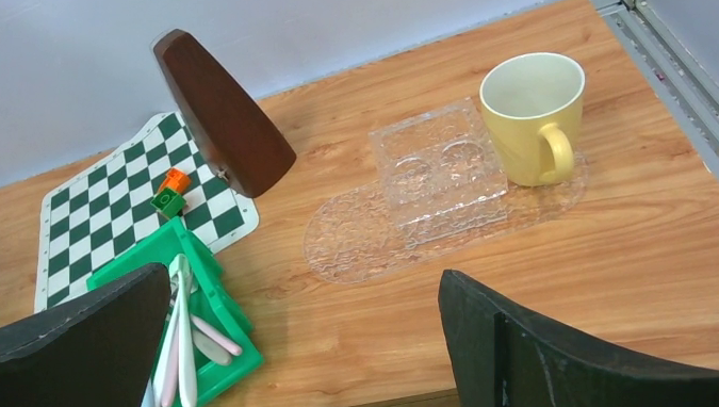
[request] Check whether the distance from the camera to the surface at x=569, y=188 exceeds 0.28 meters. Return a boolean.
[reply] True
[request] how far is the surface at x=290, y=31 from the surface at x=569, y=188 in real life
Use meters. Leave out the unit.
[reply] 0.426
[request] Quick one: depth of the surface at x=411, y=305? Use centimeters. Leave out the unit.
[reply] 42.4
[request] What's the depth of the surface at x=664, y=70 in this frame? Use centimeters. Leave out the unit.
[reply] 52.0
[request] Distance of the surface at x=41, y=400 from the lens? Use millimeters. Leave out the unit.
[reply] 75
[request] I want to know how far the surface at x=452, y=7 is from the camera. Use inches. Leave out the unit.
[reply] 25.5
